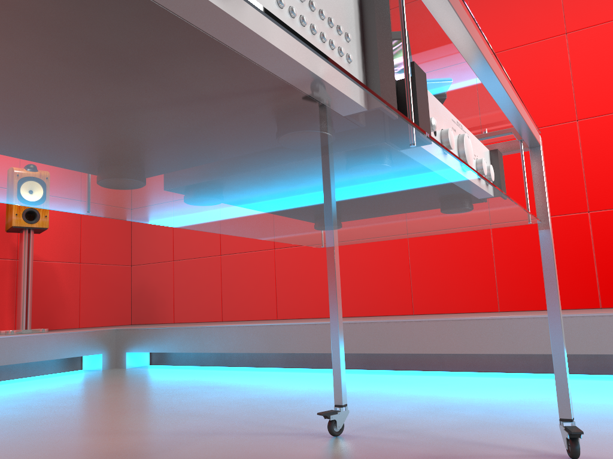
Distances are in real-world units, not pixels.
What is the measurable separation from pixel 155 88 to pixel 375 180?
1.15ft

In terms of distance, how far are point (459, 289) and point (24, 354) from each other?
8.04 feet

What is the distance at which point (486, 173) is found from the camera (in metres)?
0.84

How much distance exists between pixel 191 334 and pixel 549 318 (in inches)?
91.1

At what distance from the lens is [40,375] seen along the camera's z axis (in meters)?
3.15

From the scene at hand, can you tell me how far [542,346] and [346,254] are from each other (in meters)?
1.57

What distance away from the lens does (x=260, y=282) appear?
12.6 ft

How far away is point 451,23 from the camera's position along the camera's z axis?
2.06ft

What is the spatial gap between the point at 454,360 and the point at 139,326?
2376 mm

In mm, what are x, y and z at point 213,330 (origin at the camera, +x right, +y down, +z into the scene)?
(-523, 567, 2984)

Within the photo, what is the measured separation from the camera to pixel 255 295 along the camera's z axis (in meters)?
3.84

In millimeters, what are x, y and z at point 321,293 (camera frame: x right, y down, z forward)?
(102, 431, 3558)

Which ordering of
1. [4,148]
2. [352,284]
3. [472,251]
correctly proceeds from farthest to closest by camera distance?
[352,284], [472,251], [4,148]

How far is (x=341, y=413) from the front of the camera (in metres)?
1.34

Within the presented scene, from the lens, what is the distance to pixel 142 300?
4.45 metres

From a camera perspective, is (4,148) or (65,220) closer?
(4,148)

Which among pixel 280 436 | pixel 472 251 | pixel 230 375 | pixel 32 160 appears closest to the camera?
pixel 32 160

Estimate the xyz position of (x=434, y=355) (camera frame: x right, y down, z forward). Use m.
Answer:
(0.61, 0.60, 2.52)

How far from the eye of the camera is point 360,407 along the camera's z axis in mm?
1705

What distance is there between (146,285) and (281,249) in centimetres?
138

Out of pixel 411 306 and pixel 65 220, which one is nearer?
pixel 411 306

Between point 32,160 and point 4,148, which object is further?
point 32,160

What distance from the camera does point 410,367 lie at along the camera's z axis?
8.44ft
